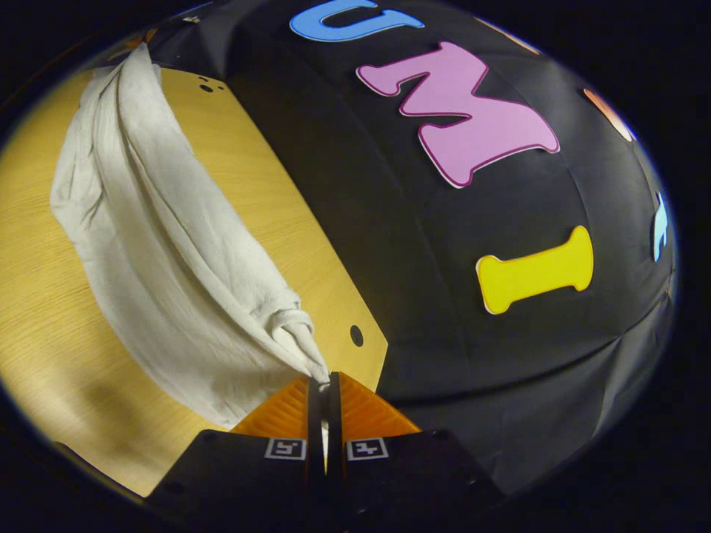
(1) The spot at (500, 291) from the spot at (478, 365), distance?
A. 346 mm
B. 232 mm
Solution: B
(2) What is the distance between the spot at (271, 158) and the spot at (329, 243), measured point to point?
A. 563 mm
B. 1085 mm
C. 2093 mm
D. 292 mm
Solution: D
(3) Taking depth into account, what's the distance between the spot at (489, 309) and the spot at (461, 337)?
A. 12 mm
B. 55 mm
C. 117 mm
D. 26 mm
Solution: C
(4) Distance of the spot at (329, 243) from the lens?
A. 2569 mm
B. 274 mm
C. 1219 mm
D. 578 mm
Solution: D
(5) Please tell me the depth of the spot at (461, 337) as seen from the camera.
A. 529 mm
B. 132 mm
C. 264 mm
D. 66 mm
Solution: A
